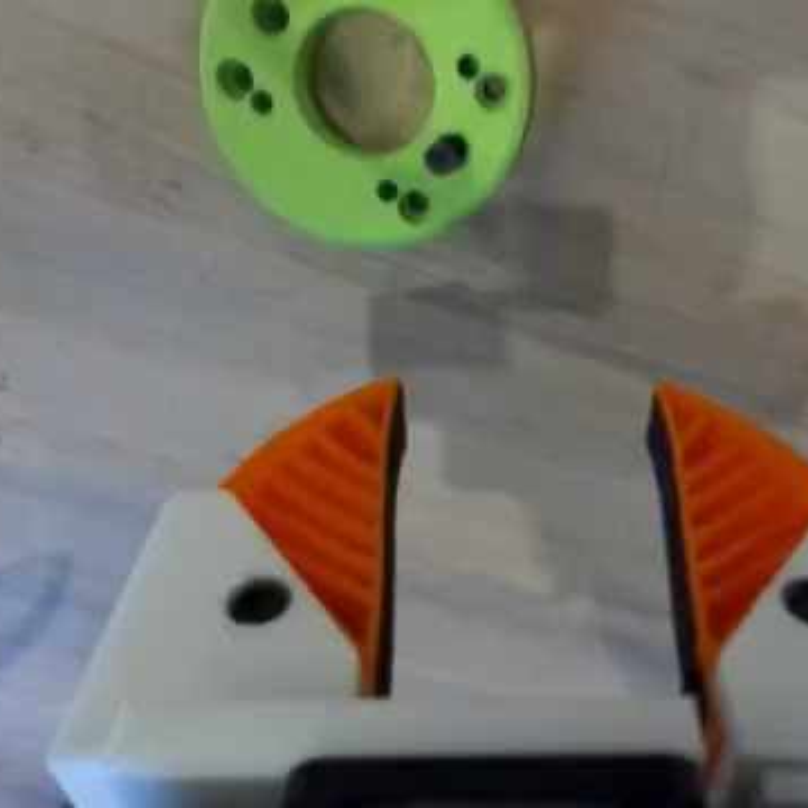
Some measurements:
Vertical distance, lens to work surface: 256mm.
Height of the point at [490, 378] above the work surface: 0mm.
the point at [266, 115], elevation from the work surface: 19mm.
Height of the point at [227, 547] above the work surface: 174mm.
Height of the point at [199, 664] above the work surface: 191mm.
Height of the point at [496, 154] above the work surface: 20mm.
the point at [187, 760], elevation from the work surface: 201mm.
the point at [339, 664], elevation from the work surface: 191mm.
